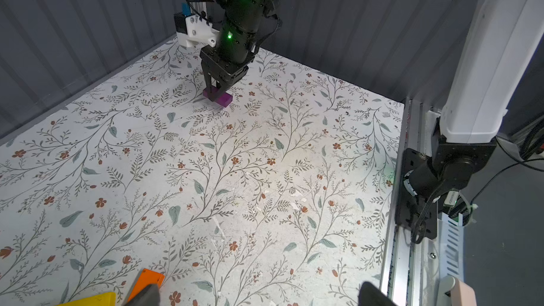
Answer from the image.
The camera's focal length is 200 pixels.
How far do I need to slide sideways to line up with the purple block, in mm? left 77
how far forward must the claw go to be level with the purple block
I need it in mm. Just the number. 412
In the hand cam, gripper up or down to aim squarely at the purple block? up
